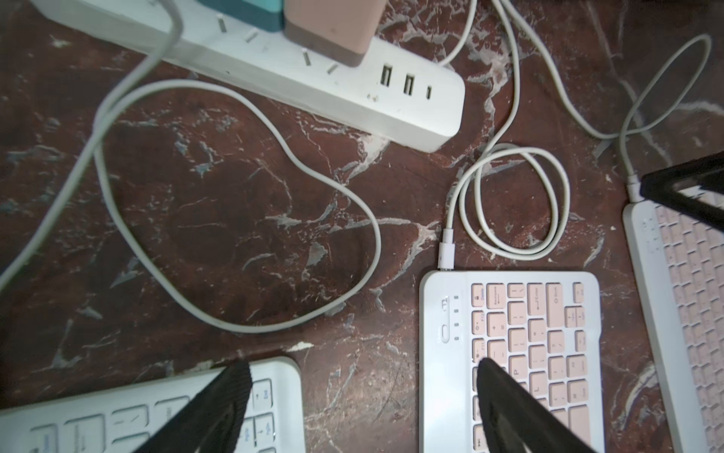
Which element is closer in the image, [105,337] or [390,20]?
[105,337]

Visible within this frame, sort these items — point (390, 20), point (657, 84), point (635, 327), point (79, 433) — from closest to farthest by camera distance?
point (79, 433), point (390, 20), point (635, 327), point (657, 84)

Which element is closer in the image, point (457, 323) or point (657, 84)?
point (457, 323)

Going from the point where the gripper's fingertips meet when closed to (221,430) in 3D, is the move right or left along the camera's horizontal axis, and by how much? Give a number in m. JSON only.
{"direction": "left", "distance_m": 0.045}

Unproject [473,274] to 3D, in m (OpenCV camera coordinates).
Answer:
(0.076, 0.031, 0.171)

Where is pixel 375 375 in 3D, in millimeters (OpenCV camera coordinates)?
(9, 85, 153)

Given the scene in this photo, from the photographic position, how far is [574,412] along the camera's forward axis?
0.600 feet

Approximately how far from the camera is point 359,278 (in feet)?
0.509

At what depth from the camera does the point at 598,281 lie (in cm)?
20.6

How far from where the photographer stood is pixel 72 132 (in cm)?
12.4

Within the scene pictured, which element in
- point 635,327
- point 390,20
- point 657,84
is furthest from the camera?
point 657,84

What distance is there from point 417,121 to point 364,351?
13.1 cm

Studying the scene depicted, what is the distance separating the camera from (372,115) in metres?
0.144

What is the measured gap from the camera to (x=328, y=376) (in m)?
0.146

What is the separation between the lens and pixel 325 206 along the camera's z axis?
6.02 inches

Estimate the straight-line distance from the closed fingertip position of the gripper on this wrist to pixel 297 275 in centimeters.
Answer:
6.7

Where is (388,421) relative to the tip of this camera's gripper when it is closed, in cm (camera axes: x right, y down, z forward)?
(1.6, 6.0, 5.8)

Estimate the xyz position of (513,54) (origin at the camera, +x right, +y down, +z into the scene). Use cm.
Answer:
(11.8, -12.4, 19.6)

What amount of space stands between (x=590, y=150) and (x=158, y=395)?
336 millimetres

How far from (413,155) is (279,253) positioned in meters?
0.105

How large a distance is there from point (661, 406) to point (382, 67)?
13.12 inches

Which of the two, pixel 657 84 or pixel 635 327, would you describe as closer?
pixel 635 327

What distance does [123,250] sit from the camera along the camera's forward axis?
126 mm

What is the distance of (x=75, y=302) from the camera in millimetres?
119

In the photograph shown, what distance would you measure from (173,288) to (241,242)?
3.7cm

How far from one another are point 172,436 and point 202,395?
13mm

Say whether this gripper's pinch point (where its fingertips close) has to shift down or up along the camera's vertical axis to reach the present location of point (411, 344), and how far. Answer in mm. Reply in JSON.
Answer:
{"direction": "down", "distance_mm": 20}
